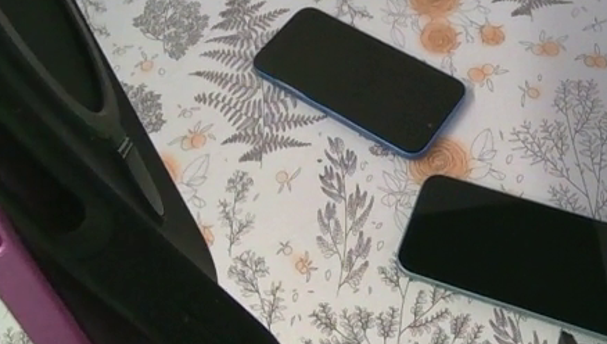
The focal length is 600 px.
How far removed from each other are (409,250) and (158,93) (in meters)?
0.218

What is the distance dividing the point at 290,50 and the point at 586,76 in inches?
8.48

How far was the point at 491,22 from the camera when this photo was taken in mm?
436

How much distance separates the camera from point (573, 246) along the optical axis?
0.342 meters

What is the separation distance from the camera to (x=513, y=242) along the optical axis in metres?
0.350

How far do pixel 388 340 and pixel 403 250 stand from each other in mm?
54

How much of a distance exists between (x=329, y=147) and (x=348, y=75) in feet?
0.184

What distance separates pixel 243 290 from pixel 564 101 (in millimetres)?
251

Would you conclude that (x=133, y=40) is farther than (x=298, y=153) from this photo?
Yes

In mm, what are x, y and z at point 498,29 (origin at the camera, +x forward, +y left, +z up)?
(433, -147, 107)

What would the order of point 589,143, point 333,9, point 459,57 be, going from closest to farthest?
1. point 589,143
2. point 459,57
3. point 333,9

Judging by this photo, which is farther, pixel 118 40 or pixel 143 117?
pixel 118 40

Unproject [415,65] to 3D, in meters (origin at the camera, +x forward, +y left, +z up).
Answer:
(0.420, -0.081, 0.076)

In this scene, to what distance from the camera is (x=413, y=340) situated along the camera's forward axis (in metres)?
0.342

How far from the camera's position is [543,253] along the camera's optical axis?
343 mm

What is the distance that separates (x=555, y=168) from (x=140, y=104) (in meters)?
0.293

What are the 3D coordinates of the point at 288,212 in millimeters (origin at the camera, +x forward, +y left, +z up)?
(391, 8, -26)

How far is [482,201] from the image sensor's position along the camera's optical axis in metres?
0.365

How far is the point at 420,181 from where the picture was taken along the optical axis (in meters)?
0.387

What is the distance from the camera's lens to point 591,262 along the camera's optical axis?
1.099ft

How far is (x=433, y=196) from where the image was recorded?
37.3 cm

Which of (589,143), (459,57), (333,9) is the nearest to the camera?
(589,143)
